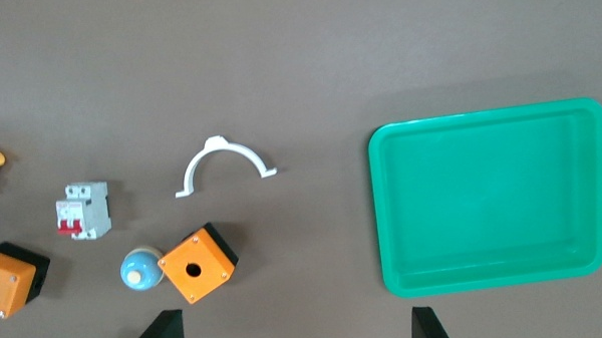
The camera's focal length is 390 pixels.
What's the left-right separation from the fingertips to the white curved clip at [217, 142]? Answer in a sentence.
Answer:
To line the gripper up with the white curved clip at [217, 142], it needs to move 13.7 cm left.
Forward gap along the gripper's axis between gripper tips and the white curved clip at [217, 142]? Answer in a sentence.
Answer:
The approach-axis offset between the TCP and the white curved clip at [217, 142] is 40.1 cm.
